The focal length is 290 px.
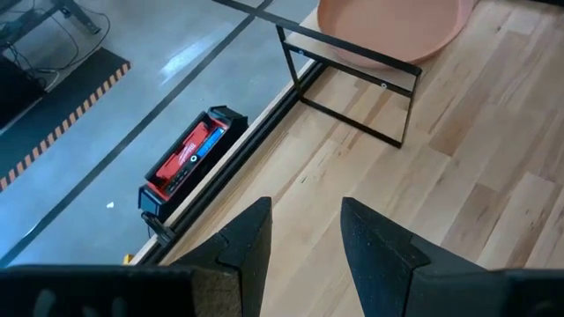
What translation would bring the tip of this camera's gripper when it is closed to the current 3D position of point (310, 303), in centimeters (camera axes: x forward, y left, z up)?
(27.3, -2.6, -17.3)

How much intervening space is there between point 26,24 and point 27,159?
1.214 m

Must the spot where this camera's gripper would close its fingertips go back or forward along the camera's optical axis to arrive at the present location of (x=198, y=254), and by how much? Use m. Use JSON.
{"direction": "back", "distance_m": 0.046}

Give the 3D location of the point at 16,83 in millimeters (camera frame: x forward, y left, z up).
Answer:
(2092, 1981, 576)

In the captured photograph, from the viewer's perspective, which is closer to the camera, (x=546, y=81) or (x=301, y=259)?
(x=301, y=259)

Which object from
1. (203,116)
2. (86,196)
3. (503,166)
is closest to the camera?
(503,166)

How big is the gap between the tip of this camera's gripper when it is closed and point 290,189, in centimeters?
35.7

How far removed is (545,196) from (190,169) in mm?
1003

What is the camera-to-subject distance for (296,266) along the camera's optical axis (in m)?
0.408

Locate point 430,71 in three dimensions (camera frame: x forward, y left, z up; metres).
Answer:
(0.513, -0.265, 0.161)

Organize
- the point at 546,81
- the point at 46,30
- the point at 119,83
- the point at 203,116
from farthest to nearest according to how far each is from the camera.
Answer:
the point at 46,30 > the point at 119,83 > the point at 203,116 > the point at 546,81

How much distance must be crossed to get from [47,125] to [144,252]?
222.4 cm

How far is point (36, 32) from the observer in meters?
2.402

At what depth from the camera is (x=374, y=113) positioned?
0.497 meters

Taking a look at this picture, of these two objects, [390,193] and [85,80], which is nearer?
[390,193]

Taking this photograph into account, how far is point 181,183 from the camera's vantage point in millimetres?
1071

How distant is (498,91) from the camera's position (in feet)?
1.525

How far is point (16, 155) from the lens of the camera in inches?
77.44

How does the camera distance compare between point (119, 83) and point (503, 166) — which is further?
point (119, 83)

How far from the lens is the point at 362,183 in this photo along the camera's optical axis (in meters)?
0.444

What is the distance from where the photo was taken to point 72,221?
161.6 cm

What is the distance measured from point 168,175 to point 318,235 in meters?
0.843

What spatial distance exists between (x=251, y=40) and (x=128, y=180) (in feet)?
4.005

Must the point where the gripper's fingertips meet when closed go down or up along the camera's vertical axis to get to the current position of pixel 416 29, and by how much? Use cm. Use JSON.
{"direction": "up", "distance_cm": 19.0}

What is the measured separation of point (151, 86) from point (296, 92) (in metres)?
1.812

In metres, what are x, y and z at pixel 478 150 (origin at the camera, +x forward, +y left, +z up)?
(0.428, -0.294, 0.016)

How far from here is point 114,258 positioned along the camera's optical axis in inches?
56.69
